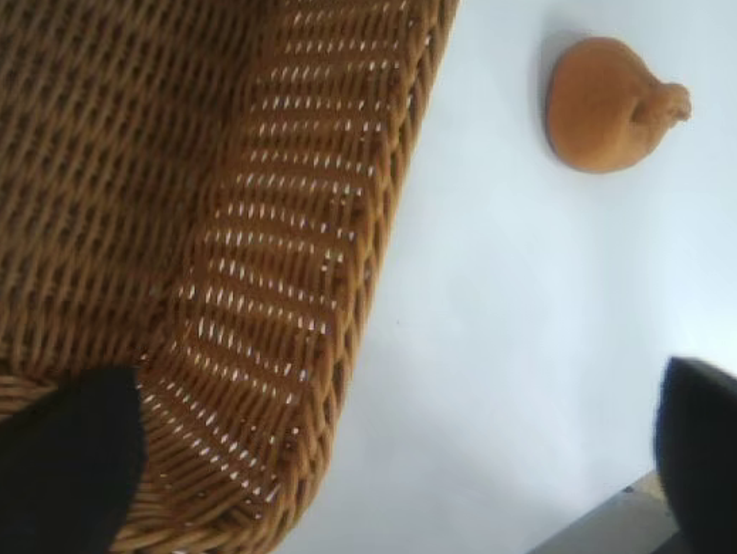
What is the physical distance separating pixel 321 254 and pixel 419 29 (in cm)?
8.4

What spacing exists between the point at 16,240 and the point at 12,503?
179 millimetres

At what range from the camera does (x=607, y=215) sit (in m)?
0.502

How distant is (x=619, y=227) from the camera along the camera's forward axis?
20.19 inches

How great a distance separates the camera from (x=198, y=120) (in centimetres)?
28.4

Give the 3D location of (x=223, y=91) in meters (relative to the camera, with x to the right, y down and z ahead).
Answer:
(-0.056, -0.072, 0.288)

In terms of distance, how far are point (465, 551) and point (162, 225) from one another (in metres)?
0.281

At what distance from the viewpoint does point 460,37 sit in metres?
0.396

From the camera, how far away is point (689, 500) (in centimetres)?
11.2

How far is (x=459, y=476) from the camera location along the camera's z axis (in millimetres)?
434

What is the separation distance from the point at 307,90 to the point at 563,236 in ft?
0.821

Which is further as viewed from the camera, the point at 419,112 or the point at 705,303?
the point at 705,303

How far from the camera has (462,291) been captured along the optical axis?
41.9cm

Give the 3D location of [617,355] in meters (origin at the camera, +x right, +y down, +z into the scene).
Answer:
(0.181, 0.058, 0.529)

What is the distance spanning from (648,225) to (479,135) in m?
0.196

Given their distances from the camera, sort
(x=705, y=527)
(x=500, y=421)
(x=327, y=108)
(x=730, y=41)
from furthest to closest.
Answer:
(x=730, y=41) → (x=500, y=421) → (x=327, y=108) → (x=705, y=527)

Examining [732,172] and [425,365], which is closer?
[425,365]

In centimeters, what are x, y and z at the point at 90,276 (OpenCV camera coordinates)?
(-9.7, 0.0, 26.5)

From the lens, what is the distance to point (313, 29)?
28.3 cm

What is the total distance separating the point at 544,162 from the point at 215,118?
237mm

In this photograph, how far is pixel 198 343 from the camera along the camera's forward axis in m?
0.275

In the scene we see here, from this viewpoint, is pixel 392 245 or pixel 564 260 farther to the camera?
pixel 564 260

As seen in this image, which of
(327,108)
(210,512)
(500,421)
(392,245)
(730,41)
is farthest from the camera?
(730,41)
